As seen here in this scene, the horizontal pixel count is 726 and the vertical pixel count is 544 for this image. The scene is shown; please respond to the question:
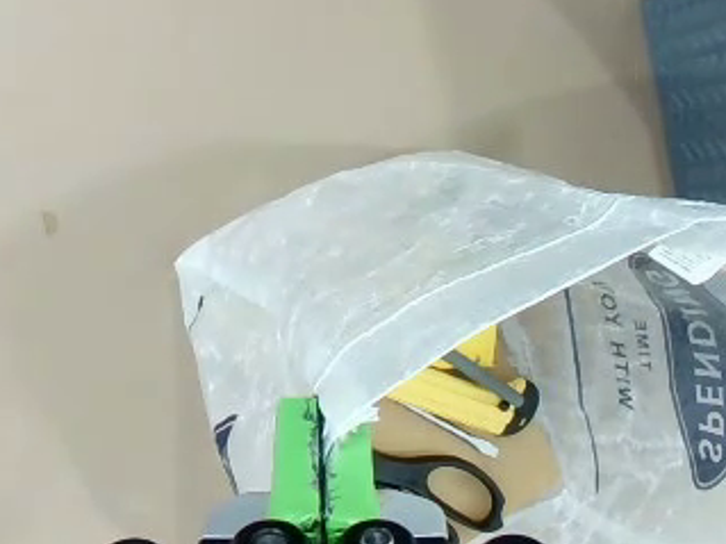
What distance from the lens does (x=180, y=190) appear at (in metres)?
0.42

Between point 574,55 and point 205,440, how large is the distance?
330mm

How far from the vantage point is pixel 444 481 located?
17.43 inches

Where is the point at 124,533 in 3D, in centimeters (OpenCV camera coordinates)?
(-12.7, 14.2, 41.8)

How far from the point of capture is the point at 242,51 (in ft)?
1.41

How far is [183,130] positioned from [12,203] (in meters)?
0.10

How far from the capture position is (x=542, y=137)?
20.01 inches

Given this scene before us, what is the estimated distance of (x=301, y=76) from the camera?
44.2 cm

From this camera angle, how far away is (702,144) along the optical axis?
0.48 m

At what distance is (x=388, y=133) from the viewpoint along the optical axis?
0.47 m

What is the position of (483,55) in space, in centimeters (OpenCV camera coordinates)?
(7.4, -13.1, 48.6)

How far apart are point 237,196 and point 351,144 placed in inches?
2.84

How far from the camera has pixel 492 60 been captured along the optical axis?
19.25 inches

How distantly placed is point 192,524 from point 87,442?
0.07 metres

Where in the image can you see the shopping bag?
(708,406)
